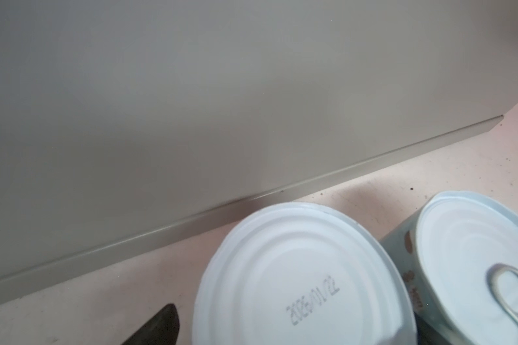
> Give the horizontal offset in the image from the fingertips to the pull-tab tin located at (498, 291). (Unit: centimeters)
Approximately 8.7 cm to the right.
